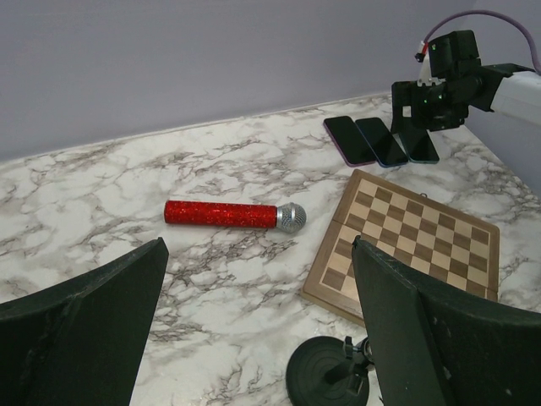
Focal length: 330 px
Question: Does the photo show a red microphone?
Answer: yes

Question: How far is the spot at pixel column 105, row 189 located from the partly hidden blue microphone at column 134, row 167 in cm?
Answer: partly hidden blue microphone not found

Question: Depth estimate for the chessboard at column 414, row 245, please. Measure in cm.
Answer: 56.3 cm

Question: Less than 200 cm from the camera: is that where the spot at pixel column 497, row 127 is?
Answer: yes

